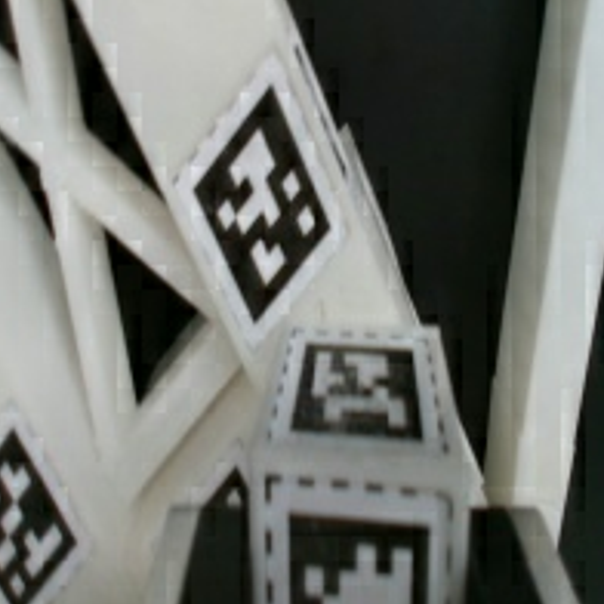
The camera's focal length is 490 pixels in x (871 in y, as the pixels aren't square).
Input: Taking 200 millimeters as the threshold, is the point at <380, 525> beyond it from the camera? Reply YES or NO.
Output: NO.
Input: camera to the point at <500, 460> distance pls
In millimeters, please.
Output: 207
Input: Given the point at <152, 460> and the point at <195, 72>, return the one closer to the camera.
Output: point at <195, 72>
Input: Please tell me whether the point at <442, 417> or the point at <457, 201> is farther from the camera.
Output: point at <457, 201>
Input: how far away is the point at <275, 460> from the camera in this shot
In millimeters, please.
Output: 68
